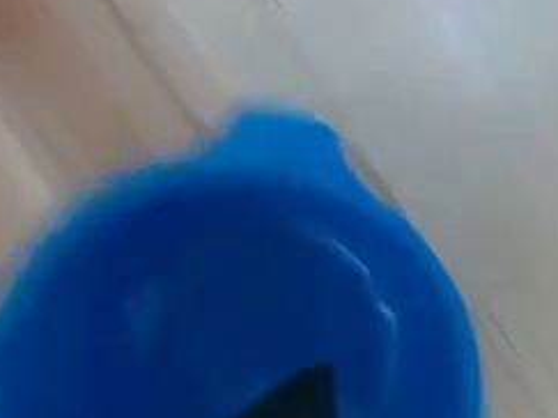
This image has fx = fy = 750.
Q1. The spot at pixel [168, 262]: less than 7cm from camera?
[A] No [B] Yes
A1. A

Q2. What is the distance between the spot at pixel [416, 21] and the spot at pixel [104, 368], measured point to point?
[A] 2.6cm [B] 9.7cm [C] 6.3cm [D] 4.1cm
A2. B

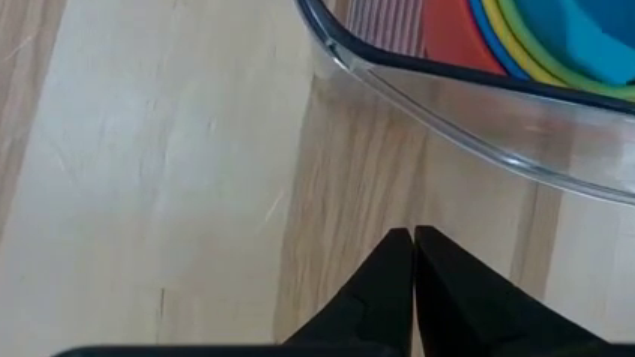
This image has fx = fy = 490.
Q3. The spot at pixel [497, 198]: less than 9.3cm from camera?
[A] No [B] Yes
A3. A

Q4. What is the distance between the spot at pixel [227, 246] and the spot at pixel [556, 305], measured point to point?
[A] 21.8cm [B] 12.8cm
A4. B

